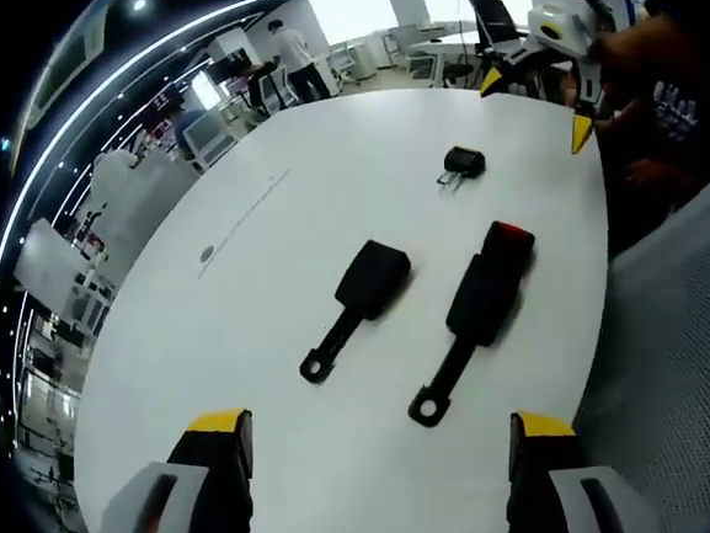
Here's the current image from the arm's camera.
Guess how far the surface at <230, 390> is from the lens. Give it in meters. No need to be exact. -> Approximately 0.27 m
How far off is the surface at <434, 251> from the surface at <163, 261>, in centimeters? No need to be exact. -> Approximately 65 cm
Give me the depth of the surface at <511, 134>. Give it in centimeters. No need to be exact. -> Approximately 35 cm
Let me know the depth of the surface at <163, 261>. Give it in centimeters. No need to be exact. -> Approximately 55 cm
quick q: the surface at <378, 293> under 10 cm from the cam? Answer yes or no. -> No
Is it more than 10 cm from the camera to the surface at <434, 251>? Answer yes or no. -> Yes
